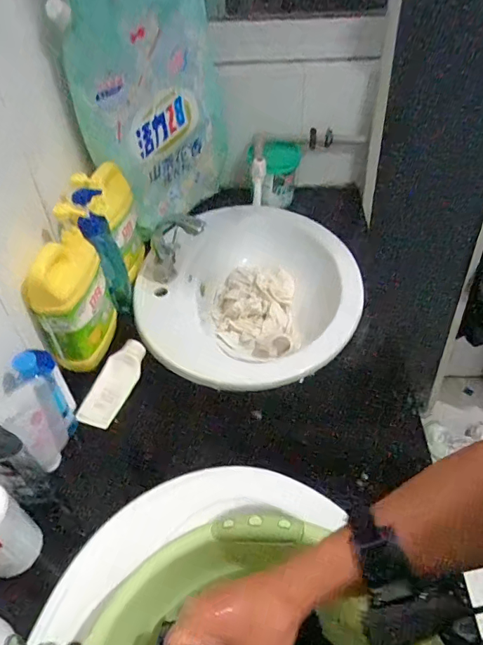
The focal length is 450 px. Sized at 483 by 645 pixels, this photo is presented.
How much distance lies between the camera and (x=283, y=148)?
1.06m

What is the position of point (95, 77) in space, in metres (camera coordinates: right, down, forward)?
(-0.251, -0.419, 0.792)

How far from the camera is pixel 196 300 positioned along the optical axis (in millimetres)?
962

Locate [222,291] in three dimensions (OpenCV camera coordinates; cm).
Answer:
(-4.5, -7.0, 104.6)

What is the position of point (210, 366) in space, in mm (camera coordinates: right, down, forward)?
(-53, 75, 765)

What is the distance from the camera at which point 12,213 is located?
67.1 cm

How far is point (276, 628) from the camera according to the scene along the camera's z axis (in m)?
0.36

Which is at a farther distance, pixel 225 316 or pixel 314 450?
pixel 225 316

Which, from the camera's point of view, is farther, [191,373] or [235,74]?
[235,74]

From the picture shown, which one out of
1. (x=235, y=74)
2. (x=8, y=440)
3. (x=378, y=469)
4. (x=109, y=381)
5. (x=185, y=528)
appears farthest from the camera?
(x=235, y=74)

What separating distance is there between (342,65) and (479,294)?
29.25 inches

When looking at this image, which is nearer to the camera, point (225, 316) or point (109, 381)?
point (109, 381)

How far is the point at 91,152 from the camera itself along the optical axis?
848 millimetres

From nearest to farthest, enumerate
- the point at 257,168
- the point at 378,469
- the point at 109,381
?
the point at 378,469, the point at 109,381, the point at 257,168

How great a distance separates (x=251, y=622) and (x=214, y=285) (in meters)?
0.77

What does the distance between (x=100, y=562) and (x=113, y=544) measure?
0.03 metres

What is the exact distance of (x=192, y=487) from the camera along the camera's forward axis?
0.62m

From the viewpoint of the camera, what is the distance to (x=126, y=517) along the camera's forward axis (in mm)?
612

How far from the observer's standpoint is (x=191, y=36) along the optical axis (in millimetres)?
941

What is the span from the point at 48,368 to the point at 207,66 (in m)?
0.84

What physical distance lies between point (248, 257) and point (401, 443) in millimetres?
564

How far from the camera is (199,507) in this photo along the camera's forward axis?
0.61m

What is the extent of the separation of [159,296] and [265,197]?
0.41 metres
